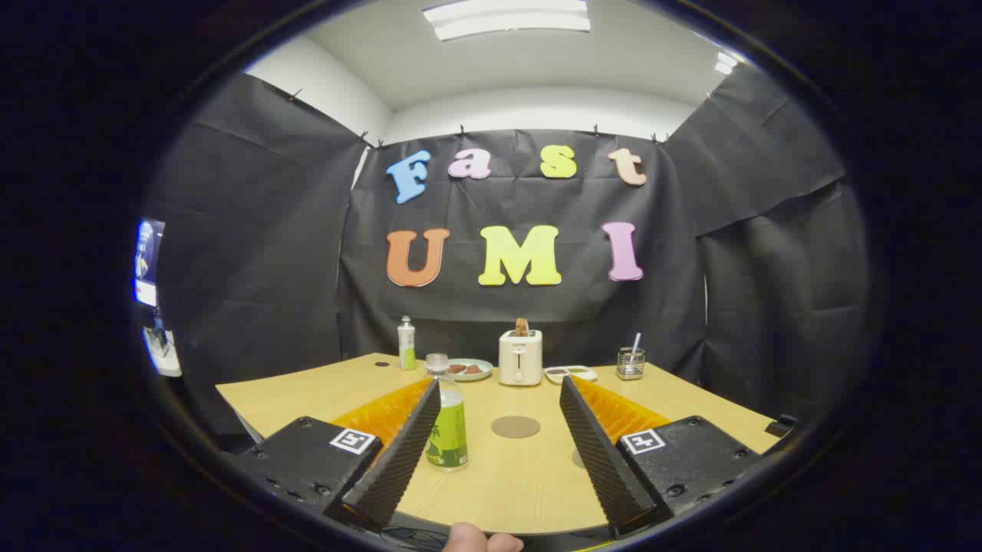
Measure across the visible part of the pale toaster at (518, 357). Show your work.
True size ≈ 12.2 cm
Edges: (499, 357), (542, 357)
Size in pixels = 542 - 499 = 43 px
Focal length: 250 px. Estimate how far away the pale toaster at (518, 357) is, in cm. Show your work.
Distance from the camera = focal length * true size / size in pixels = 250 * 12.2 / 43 = 70.9 cm
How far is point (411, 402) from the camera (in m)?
0.109
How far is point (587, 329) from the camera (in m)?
0.933
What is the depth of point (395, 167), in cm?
123.8
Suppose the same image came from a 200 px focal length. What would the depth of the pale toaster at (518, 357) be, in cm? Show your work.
Distance from the camera = focal length * true size / size in pixels = 200 * 12.2 / 43 = 56.7 cm
